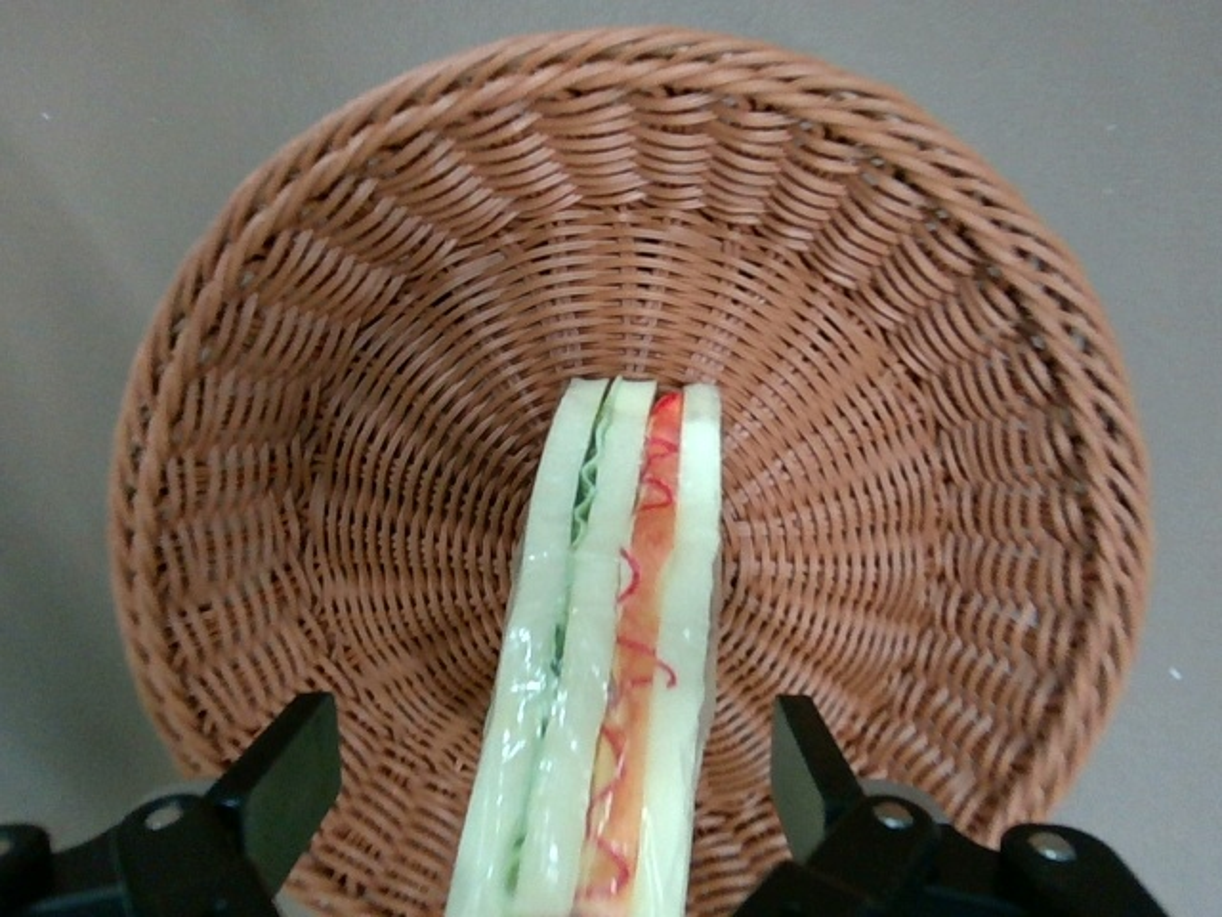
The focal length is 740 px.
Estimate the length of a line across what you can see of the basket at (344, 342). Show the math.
Real size ~ 28.6 cm
Edge pixels: (113, 471), (1146, 471)
Size in pixels = 1146 - 113 = 1033 px
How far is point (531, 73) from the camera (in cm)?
18.4
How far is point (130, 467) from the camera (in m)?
0.207
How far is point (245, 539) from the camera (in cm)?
24.0
